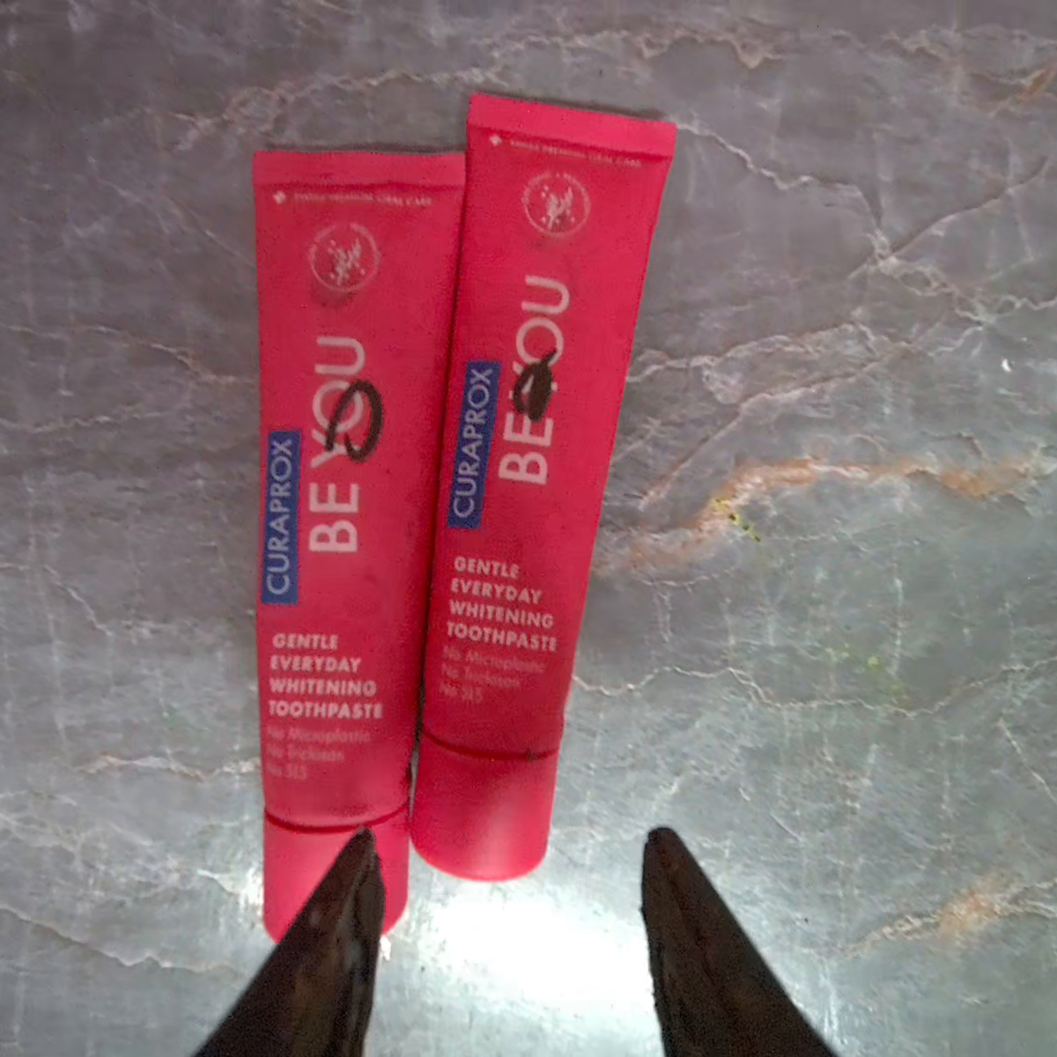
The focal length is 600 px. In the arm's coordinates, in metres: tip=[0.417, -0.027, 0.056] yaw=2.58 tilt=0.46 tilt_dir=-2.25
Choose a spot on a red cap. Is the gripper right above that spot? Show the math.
Red cap: pixel (485, 798)
Where the gripper would land: (508, 807)
Gap right in the image ≈ -0.005 m
Gap up in the image ≈ 0.002 m
Image right, in the arm's axes = (cos(yaw), sin(yaw)) = (cos(2.58), sin(2.58)) = (-0.846, 0.533)
Image up, in the arm's axes = (-sin(yaw), cos(yaw)) = (-0.533, -0.846)
Move = gap right × image right + gap up × image up = -0.005 × (-0.846, 0.533) + 0.002 × (-0.533, -0.846) = (0.003, -0.004) m
Target = tip + move = (0.417, -0.027) + (0.003, -0.004) = (0.420, -0.031) m
Length of the move = √(0.003² + (-0.004)²) = 0.005 m
Lined up (within 0.02 m)? 0.005 < 0.02, so yes
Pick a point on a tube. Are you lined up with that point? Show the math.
Tube: pixel (561, 170)
Where the gripper would land: (508, 807)
Gap right in the image ≈ 0.013 m
Gap up in the image ≈ 0.122 m
Image right, in the arm's axes = (cos(yaw), sin(yaw)) = (cos(2.58), sin(2.58)) = (-0.846, 0.533)
Image up, in the arm's axes = (-sin(yaw), cos(yaw)) = (-0.533, -0.846)
Move = gap right × image right + gap up × image up = 0.013 × (-0.846, 0.533) + 0.122 × (-0.533, -0.846) = (-0.076, -0.096) m
Target = tip + move = (0.417, -0.027) + (-0.076, -0.096) = (0.341, -0.123) m
Length of the move = √((-0.076)² + (-0.096)²) = 0.122 m
Lined up (within 0.02 m)? 0.122 ≥ 0.02, so no
